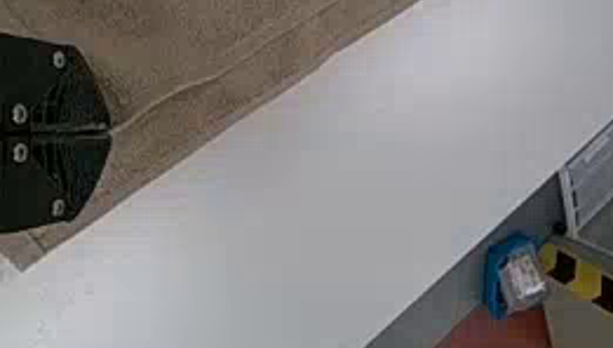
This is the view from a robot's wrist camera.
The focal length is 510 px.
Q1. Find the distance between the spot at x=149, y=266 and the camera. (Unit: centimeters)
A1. 31.0 cm.

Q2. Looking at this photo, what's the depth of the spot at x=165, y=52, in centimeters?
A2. 25.8 cm.

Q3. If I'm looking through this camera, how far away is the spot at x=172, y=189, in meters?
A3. 0.300 m.

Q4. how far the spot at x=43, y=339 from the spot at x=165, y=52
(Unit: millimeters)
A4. 178 mm.

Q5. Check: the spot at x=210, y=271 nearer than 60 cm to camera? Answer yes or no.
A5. Yes.

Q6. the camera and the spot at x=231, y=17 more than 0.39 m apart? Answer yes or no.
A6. No.

